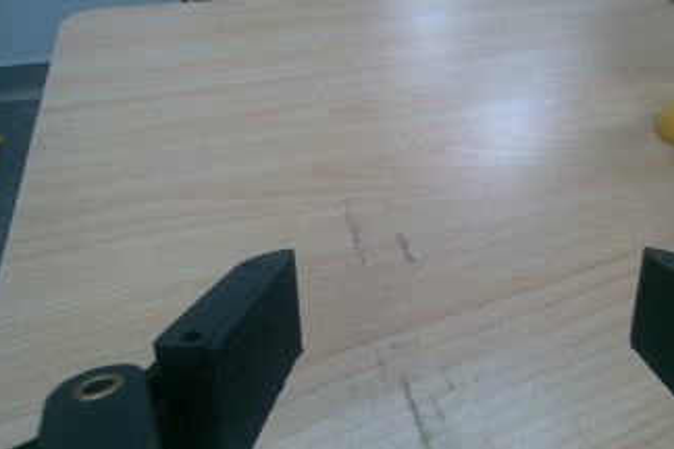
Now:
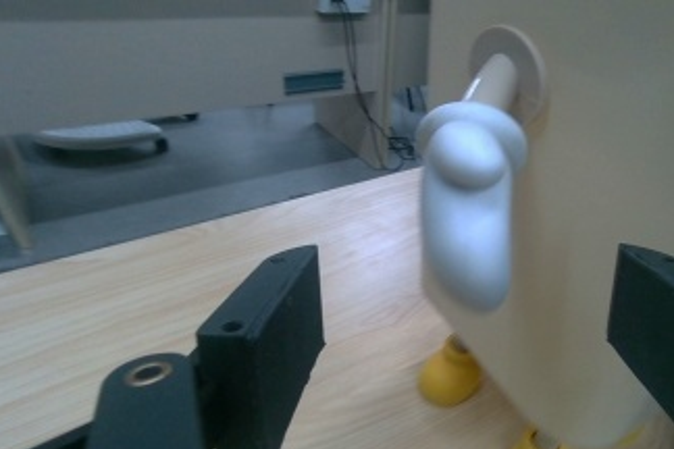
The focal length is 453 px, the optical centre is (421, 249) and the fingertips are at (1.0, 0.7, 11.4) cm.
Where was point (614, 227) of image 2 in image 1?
out of view
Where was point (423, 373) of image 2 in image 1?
[666, 115]
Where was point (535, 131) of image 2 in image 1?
out of view
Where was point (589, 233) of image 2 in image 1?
out of view
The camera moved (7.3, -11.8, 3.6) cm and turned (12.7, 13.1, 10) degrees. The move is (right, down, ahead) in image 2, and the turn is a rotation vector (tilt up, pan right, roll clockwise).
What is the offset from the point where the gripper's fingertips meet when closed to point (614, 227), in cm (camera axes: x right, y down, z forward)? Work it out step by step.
Match in image 1: out of view, so can't triangulate
Depth ~ 14.6 cm
Right of the camera = (x - centre x) * depth / focal length = (614 - 421) * 14.6 / 453 = 6.2 cm
Down from the camera = (y - centre y) * depth / focal length = (227 - 249) * 14.6 / 453 = -0.7 cm
Offset = (right, down, depth) - fingertips = (6.2, -0.7, 14.6) - (1.0, 0.7, 11.4) = (5.2, -1.4, 3.2) cm
Between the fingers? no
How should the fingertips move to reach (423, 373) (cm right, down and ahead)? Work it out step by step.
Match in image 1: (666, 115)
Lens distortion: small
With the camera's turn undone = (666, 115) rotated by (-12.7, -13.1, -10) degrees = (523, 199)
Shift in y = 199 - 373 = -174 px
Pixels from centre = 199 - 249 = -50 px
Depth = (focal length * move down - pixels from centre * move ahead) / shift = (453 * (-11.8) - (-50) * 3.6) / (-174) = (-5345.4 - (-180)) / (-174) = -5165.4 / (-174) = 29.7 cm
Right of the camera = (x - centre x) * depth / focal length = (423 - 421) * 29.7 / 453 = 0.1 cm
Down from the camera = (y - centre y) * depth / focal length = (373 - 249) * 29.7 / 453 = 8.1 cm
Offset = (right, down, depth) - fingertips = (0.1, 8.1, 29.7) - (1.0, 0.7, 11.4) = (-0.9, 7.4, 18.3) cm
Between the fingers? no
